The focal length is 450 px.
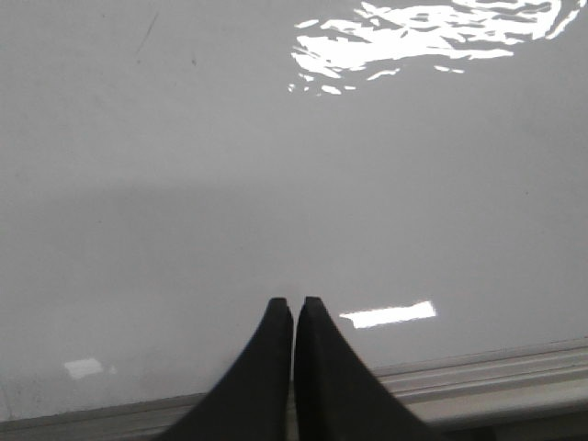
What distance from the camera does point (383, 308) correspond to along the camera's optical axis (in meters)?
0.149

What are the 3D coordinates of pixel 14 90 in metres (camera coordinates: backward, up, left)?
(-0.165, 0.040, 0.101)

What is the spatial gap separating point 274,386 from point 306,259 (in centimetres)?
7.9

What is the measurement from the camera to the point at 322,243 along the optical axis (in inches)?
6.00

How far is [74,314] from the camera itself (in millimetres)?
154

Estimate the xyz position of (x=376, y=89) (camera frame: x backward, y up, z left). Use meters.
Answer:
(-0.158, 0.039, -0.028)

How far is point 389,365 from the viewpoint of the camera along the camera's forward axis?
14.6 cm

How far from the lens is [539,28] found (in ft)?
0.519

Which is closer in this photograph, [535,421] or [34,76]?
[535,421]

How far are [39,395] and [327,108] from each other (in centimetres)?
13.6

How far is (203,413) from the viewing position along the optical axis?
6.6 cm

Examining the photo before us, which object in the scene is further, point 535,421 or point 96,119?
point 96,119

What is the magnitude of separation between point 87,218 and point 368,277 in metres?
0.099

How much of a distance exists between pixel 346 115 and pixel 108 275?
0.098 meters

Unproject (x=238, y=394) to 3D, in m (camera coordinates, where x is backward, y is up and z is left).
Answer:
(-0.072, -0.030, 0.009)

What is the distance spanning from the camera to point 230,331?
151 mm

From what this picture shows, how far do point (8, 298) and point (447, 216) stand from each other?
151mm

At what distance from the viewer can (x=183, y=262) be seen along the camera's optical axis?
0.506ft

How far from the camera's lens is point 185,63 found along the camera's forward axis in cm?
16.3

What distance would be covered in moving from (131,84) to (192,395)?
0.109 m
